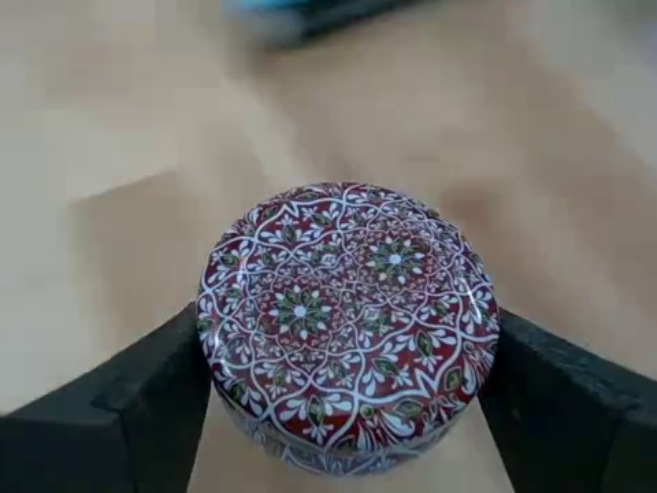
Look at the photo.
The distance between the lens and pixel column 461, row 248 is 91 mm.
In camera coordinates, the round tin at column 346, row 322 has a depth of 79 mm.
From the viewpoint of this photo, pixel column 601, row 364 is 74 mm away.
In camera coordinates, pixel column 78, row 133 has a depth of 174 mm.
The distance from the camera to pixel column 256, row 467 is 132 mm.
Pixel column 104, row 319 appears at a camera distance of 145 mm.
A string stretched from pixel column 364, row 354 to the round tin at column 346, row 322 would measure 6 mm.
From where the picture was taken, pixel column 364, row 354 is about 76 mm away.
